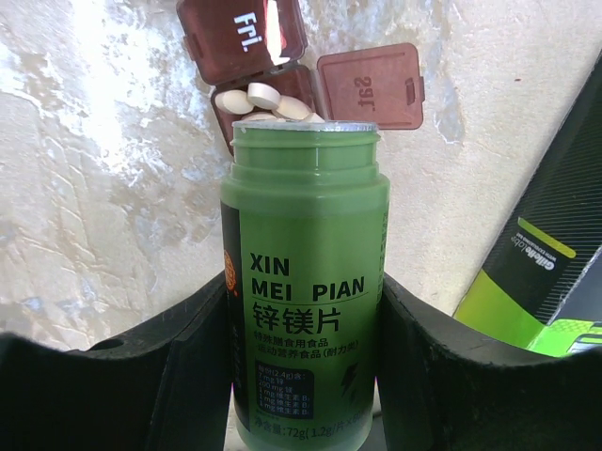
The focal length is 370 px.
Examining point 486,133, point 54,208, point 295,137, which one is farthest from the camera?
point 486,133

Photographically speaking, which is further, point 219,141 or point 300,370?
point 219,141

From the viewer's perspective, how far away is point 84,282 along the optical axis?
182 mm

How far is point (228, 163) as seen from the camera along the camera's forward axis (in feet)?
0.552

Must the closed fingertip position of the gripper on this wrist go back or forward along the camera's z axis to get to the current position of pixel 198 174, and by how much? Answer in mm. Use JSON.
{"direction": "forward", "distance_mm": 18}

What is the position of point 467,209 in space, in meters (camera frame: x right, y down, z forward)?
(0.090, -0.012, 0.208)

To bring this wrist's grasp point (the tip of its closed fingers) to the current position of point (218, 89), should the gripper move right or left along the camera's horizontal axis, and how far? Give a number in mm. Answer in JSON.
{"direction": "left", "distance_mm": 31}

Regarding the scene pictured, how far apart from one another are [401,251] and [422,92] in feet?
0.362

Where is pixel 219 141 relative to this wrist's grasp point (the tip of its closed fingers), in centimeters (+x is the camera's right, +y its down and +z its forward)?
(-3.8, -5.8, 1.4)

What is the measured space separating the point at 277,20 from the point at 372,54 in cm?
3.5

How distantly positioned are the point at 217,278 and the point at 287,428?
0.053m

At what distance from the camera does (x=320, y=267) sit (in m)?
0.092

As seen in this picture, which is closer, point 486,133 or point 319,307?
point 319,307

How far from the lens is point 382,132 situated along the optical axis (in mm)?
176

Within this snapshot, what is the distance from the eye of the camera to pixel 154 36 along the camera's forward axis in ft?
0.457

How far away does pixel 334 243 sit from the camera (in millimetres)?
91

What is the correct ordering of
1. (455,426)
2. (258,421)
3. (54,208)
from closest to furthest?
(455,426) < (258,421) < (54,208)

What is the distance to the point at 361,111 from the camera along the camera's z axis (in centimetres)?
13.4

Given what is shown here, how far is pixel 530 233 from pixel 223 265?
16.5cm

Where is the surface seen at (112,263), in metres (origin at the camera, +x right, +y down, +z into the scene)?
(-0.096, 0.016, 0.180)

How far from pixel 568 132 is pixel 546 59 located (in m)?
0.039

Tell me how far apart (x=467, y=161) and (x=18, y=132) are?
20.4 cm

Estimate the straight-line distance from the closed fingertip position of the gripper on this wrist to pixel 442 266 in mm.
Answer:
111

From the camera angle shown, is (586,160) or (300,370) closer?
(300,370)

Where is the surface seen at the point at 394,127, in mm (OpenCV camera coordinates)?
(31, -37, 132)

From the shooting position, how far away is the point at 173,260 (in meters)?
0.186

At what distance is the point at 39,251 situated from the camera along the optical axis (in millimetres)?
170
